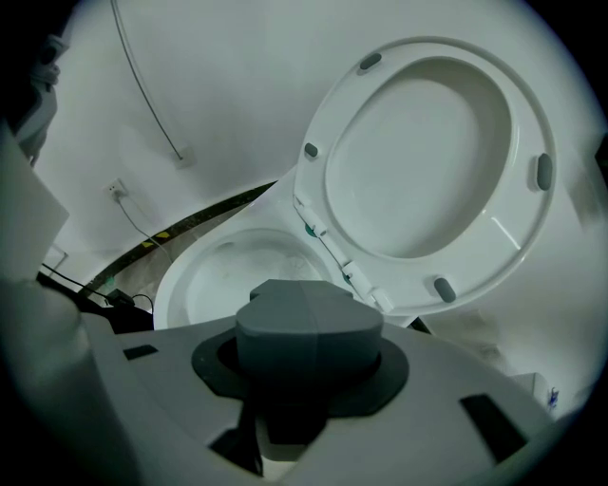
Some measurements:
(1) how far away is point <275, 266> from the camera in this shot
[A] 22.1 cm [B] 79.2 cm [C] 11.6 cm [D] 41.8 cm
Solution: [D]
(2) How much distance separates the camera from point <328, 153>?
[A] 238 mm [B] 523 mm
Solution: [A]
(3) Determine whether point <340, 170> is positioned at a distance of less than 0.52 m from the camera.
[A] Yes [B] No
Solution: [A]
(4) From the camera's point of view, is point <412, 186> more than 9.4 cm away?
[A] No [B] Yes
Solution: [B]
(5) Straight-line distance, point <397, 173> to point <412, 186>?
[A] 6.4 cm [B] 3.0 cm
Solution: [B]
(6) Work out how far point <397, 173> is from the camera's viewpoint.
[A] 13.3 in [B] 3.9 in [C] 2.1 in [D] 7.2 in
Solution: [D]
